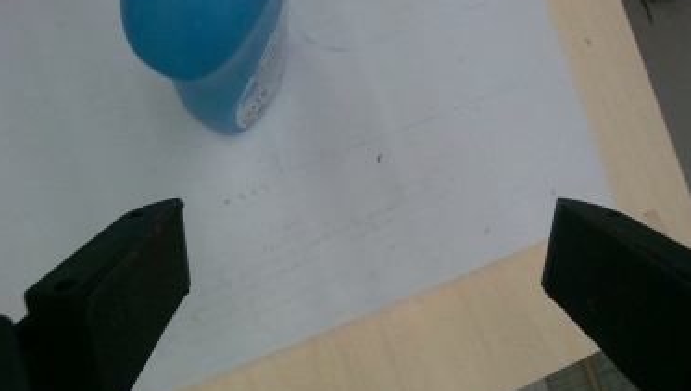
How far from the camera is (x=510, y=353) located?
327 mm

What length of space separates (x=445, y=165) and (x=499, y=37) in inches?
4.48

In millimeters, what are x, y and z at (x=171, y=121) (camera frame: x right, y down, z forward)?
(-126, -54, 285)

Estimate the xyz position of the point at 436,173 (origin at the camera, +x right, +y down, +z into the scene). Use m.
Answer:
(0.070, -0.017, 0.318)

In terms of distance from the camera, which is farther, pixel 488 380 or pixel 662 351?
pixel 488 380

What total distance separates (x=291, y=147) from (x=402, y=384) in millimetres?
200

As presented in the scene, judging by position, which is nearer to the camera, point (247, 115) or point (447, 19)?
point (247, 115)

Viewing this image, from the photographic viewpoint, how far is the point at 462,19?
1.059ft

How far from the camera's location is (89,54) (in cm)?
27.7

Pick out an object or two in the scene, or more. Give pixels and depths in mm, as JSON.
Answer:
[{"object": "bottle", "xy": [213, 34], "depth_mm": 145}]

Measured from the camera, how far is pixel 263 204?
29.5 cm

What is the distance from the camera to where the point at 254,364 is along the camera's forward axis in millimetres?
294

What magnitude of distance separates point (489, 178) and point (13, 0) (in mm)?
373

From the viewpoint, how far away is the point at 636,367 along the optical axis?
0.246ft

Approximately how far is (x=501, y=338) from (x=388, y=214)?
0.136 meters

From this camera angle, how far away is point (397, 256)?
311 millimetres

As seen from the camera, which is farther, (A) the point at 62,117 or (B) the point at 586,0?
(B) the point at 586,0

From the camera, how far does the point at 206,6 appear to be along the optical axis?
0.139 meters
